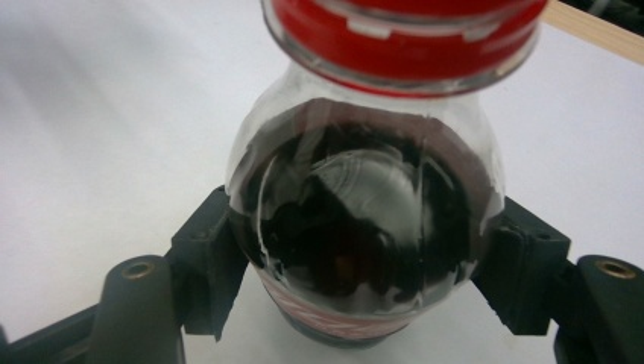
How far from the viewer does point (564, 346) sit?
0.06m

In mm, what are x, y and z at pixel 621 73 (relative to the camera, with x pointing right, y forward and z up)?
(250, 273, 90)

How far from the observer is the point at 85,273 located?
0.555ft

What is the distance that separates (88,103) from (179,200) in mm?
116

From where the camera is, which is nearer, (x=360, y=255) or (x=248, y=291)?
(x=360, y=255)

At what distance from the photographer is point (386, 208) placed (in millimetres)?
61

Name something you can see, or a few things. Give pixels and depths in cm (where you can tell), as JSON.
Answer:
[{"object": "red cap", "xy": [403, 35]}, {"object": "bottle", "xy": [365, 228], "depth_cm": 6.2}, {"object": "wooden strip", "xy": [593, 29], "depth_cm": 31.5}]

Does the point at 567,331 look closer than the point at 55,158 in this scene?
Yes

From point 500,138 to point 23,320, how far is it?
11.50 inches

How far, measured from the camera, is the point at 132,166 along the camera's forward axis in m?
0.21

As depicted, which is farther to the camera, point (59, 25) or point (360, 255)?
point (59, 25)

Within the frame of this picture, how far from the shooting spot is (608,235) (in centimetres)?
18.9

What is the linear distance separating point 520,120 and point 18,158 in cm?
34.1

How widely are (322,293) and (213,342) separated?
0.370 ft

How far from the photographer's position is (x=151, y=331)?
49 mm

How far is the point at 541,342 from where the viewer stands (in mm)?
156

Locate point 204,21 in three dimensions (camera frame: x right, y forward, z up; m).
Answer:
(-0.106, 0.297, 0.144)

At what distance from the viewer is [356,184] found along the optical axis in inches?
2.44
